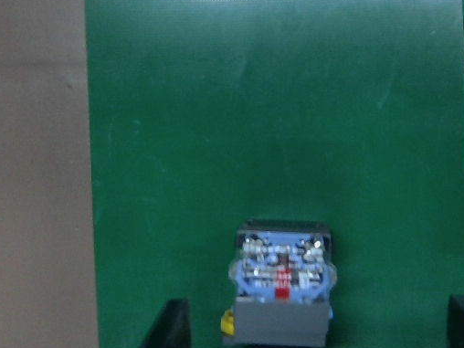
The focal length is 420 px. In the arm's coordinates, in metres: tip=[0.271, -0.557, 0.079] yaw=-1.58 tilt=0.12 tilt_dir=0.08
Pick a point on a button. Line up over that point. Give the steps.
Button: at (279, 287)
Spot straight below the gripper: (317, 310)
Gap right in the picture: about -0.013 m
Gap up in the picture: about 0.015 m
Picture right, in the arm's axes = (cos(yaw), sin(yaw)) = (cos(-1.58), sin(-1.58)) = (-0.009, -1.000)
Picture up, in the arm's axes = (-sin(yaw), cos(yaw)) = (1.000, -0.009)
Move = gap right * picture right + gap up * picture up = -0.013 * (-0.009, -1.000) + 0.015 * (1.000, -0.009) = (0.015, 0.013) m
New position = tip + move = (0.271, -0.557) + (0.015, 0.013) = (0.286, -0.544) m
Length of the move = sqrt(0.015^2 + 0.013^2) = 0.01985 m
Lined up to begin with (within 0.02 m)? 0.01985 < 0.02, so yes
